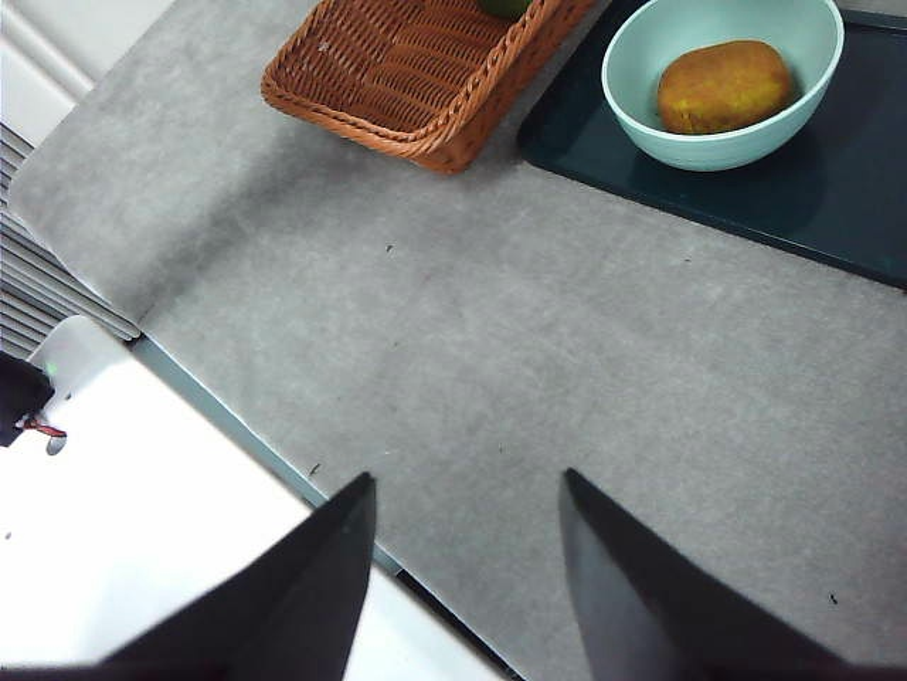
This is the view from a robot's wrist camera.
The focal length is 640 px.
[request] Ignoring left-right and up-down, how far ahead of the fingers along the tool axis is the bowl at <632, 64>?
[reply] 30.5 centimeters.
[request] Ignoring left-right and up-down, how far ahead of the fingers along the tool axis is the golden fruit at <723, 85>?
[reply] 26.1 centimeters.
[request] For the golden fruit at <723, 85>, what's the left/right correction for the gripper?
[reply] 13.6 centimeters right.
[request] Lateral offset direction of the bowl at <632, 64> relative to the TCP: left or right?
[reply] Right.
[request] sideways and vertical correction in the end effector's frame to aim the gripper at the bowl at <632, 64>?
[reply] 9.8 centimeters right, then 8.6 centimeters up.
